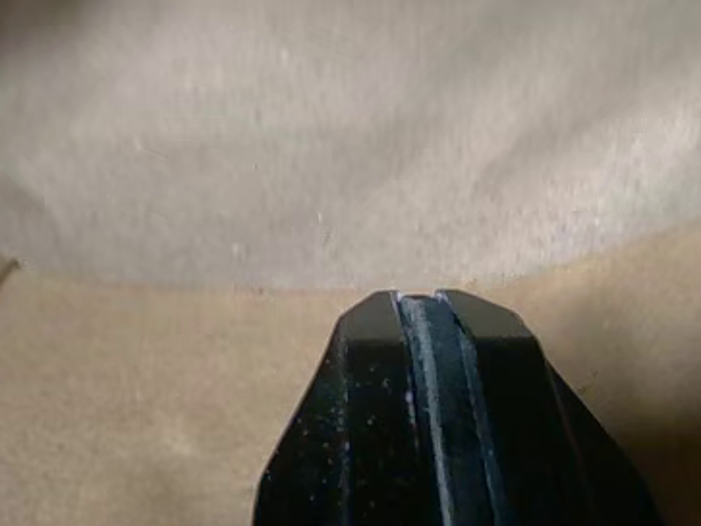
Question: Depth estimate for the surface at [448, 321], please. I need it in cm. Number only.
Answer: 7.9

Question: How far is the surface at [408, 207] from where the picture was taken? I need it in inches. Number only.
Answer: 5.0

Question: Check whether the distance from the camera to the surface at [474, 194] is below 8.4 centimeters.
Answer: no

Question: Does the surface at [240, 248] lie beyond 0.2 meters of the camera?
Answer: no

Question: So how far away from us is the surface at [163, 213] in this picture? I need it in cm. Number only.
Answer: 13.7

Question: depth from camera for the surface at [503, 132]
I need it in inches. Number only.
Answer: 5.0

